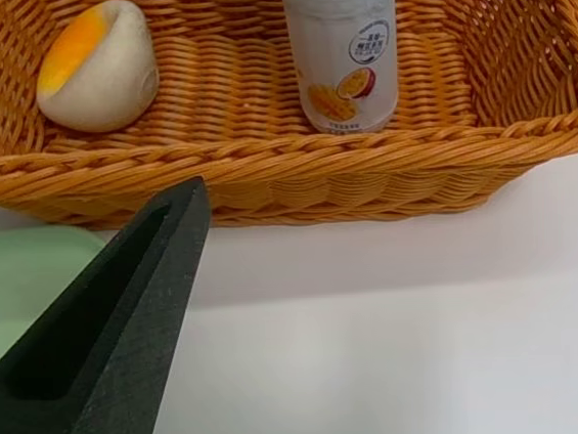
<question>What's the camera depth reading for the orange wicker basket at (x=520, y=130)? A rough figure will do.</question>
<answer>Looks like 256 mm.</answer>
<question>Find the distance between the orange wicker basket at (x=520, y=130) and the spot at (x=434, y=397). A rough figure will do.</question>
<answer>Around 122 mm, point to point.</answer>
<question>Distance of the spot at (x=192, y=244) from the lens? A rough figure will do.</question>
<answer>121 mm, roughly.</answer>
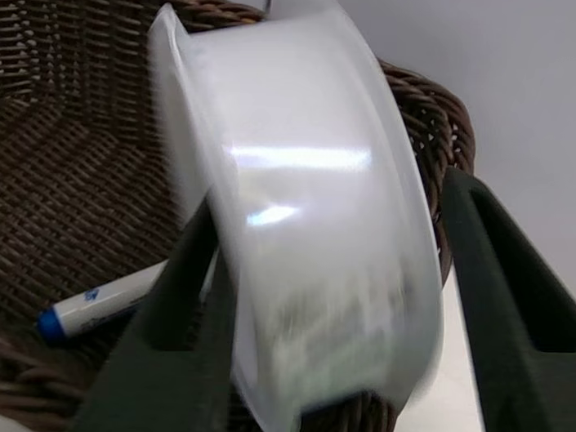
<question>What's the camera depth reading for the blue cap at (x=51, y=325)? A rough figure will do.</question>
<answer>Looks like 239 mm.</answer>
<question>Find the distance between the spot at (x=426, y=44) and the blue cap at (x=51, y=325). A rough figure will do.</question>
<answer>Around 213 mm, point to point.</answer>
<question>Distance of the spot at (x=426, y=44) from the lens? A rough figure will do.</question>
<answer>243 mm, roughly.</answer>
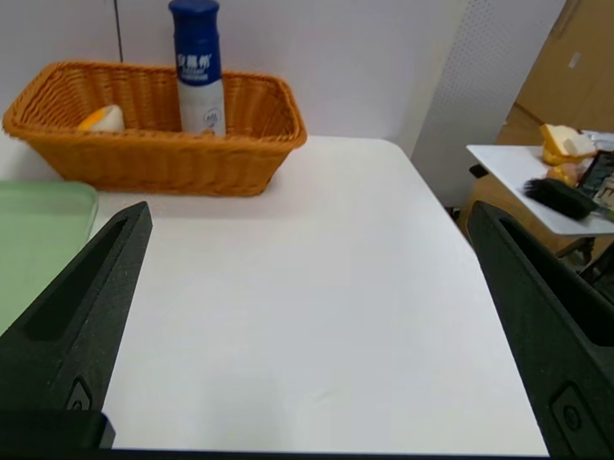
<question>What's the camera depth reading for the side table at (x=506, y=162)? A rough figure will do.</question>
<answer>Looks like 1227 mm.</answer>
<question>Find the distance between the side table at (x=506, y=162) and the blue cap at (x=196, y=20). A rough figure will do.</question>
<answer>Around 1077 mm, point to point.</answer>
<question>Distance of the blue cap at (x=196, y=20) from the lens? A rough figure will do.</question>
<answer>379 mm, roughly.</answer>
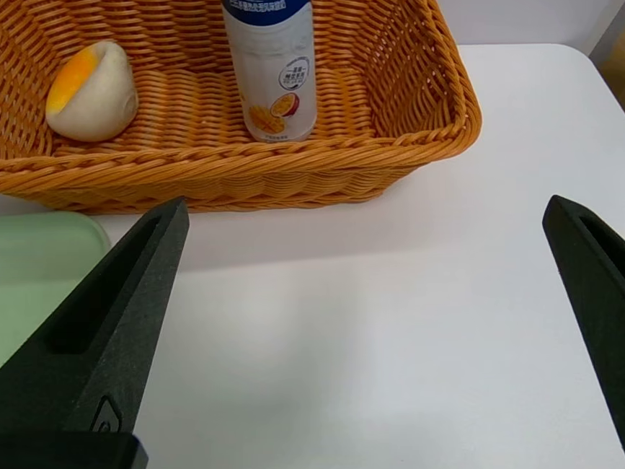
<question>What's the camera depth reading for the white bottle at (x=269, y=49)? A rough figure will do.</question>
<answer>Looks like 259 mm.</answer>
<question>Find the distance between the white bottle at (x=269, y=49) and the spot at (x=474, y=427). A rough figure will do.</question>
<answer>Around 238 mm, point to point.</answer>
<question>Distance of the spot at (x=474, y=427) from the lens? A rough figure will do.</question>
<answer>257 mm, roughly.</answer>
